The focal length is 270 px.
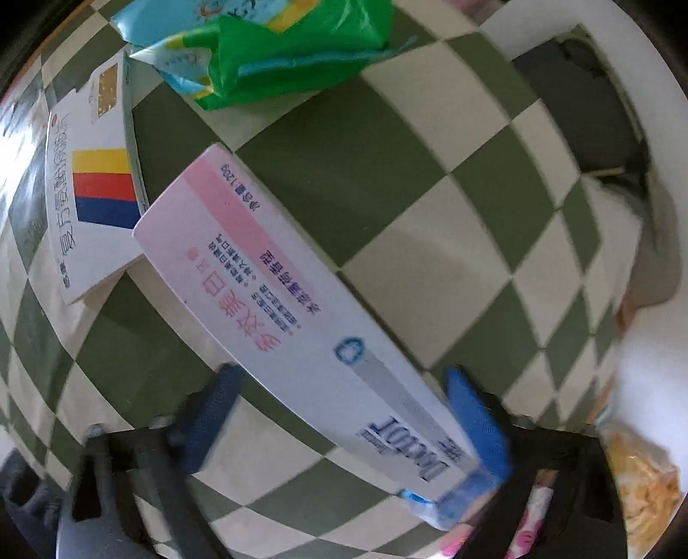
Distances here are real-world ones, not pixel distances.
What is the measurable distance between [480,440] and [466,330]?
0.315ft

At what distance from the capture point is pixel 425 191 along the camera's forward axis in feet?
0.441

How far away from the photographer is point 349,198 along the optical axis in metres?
0.130

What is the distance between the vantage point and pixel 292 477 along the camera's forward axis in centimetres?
15.4

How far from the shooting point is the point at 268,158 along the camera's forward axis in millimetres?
118

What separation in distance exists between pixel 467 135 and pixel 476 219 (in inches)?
2.15

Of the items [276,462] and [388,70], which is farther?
[276,462]

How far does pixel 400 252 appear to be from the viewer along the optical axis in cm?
13.9

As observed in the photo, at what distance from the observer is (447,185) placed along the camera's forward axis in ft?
0.445

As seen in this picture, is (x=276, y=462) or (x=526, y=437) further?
(x=276, y=462)

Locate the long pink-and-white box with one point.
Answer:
[301,309]

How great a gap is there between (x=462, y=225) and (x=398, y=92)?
0.089m

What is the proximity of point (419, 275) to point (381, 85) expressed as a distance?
11.4 cm

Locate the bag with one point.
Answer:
[267,43]

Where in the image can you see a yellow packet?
[641, 486]

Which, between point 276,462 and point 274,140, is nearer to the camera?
point 274,140

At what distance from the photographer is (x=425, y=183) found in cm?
13.4

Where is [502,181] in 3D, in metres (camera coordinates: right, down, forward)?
(0.108, -0.073, 0.142)

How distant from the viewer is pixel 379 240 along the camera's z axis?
0.136 meters

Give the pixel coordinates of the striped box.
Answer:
(95, 184)

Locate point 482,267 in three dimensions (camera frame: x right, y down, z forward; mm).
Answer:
(89, -15, 150)
